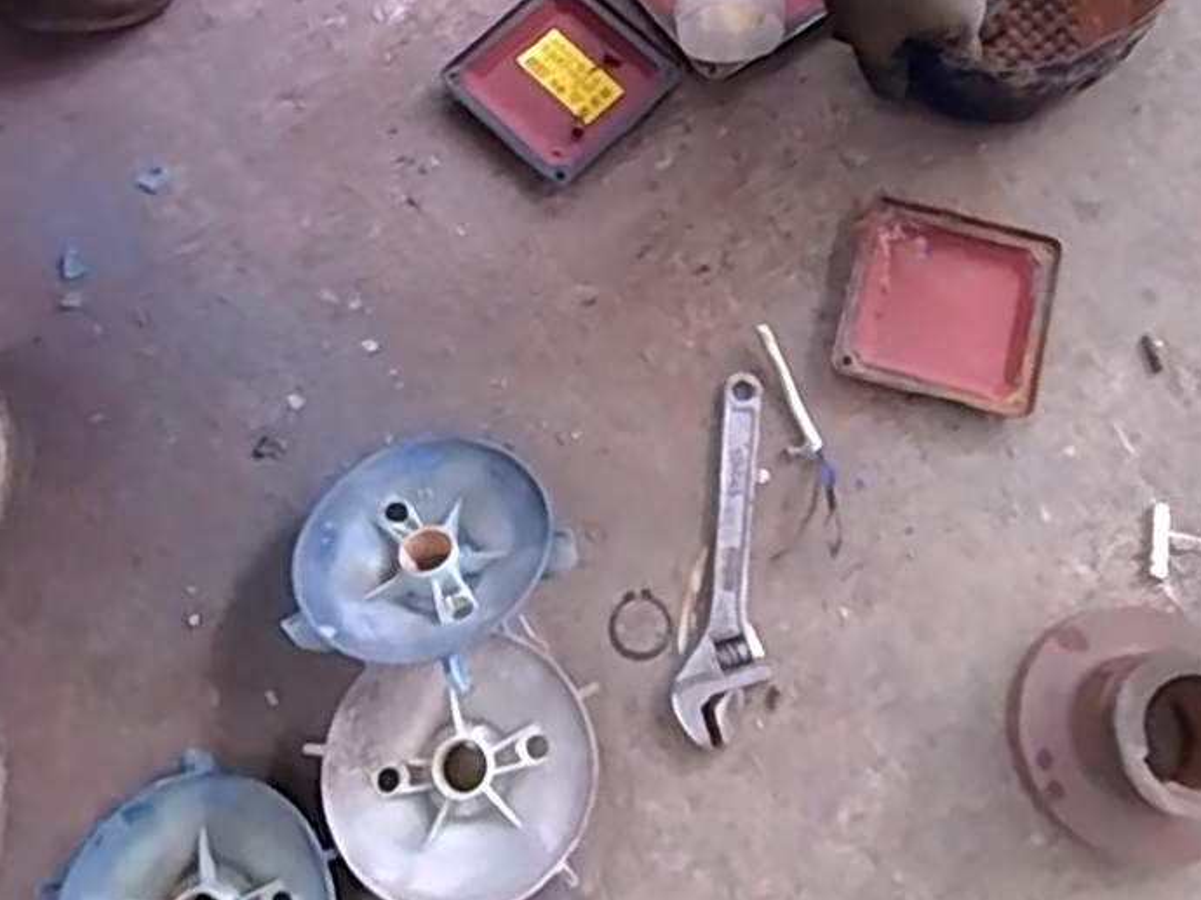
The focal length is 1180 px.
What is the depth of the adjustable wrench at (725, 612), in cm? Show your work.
Edges: (758, 379), (695, 746)
True span across the view ≈ 19.7 cm
Span in pixels = √((758 - 695)² + (746 - 379)²) = 372 px
Depth = focal length × true span / span in pixels = 1180 × 19.7 / 372 = 62.5 cm
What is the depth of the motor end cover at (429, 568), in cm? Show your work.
Edges: (291, 553), (576, 553)
True span across the view ≈ 14.4 cm
Span in pixels = 576 - 291 = 285 px
Depth = focal length × true span / span in pixels = 1180 × 14.4 / 285 = 59.6 cm
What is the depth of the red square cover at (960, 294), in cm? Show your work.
Edges: (842, 288), (1047, 333)
True span across the view ≈ 11.9 cm
Span in pixels = √((1047 - 842)² + (333 - 288)²) = 210 px
Depth = focal length × true span / span in pixels = 1180 × 11.9 / 210 = 66.9 cm
